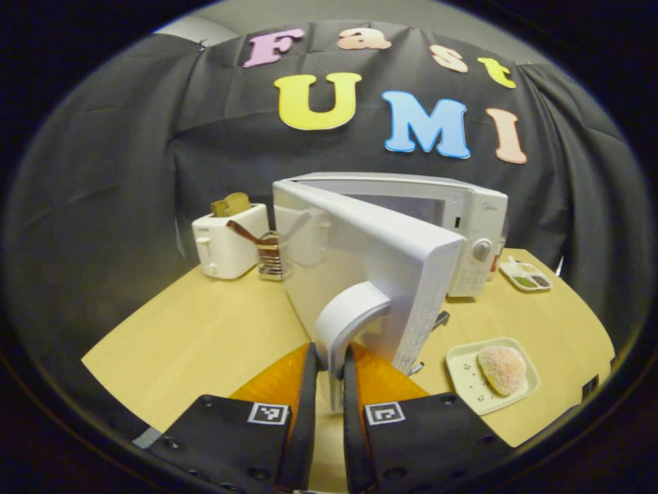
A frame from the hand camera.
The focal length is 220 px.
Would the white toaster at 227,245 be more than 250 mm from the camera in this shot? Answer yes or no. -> yes
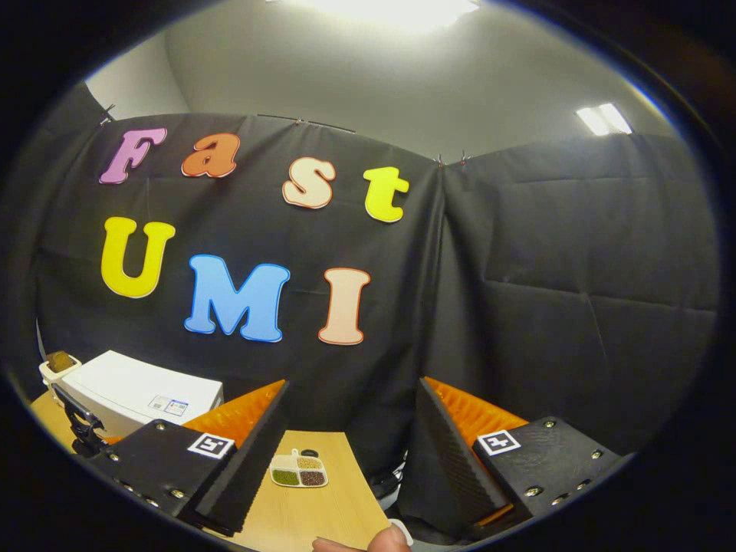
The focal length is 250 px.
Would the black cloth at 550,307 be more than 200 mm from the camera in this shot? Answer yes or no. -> yes
